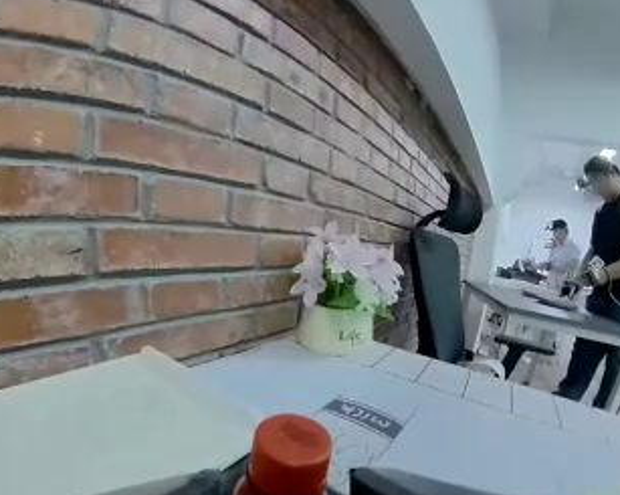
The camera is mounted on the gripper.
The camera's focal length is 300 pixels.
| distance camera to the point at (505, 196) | 2.471 metres |
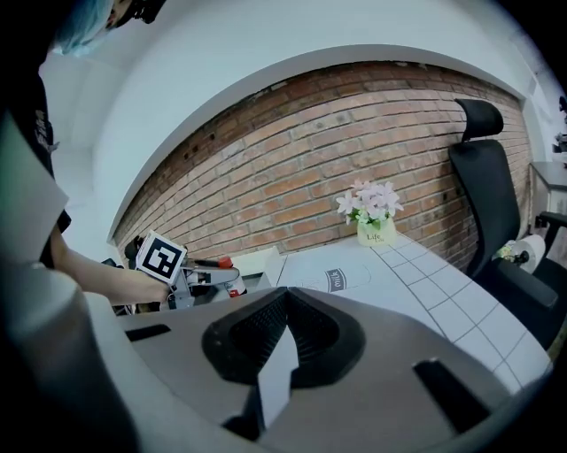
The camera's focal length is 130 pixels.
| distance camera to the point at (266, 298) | 0.088 metres |
